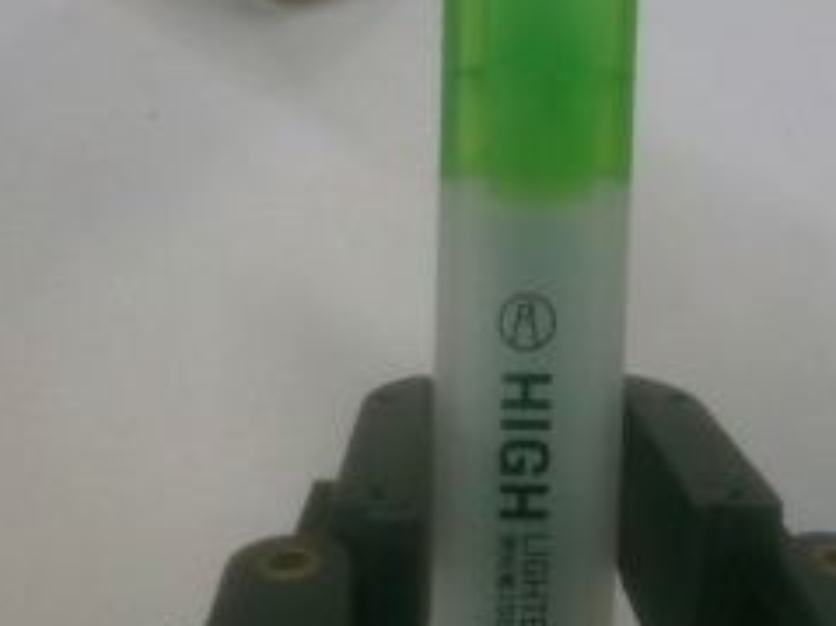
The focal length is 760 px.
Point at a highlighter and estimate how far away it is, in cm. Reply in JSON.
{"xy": [536, 22], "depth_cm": 8.2}
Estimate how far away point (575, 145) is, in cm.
8.4
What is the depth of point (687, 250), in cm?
21.3
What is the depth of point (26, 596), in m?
0.183
